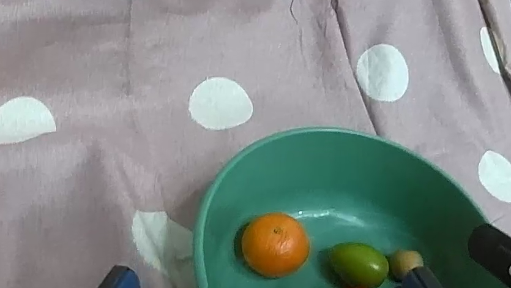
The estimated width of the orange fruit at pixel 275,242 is 4.4 centimeters.
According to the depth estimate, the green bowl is 29.8 centimeters from the camera.
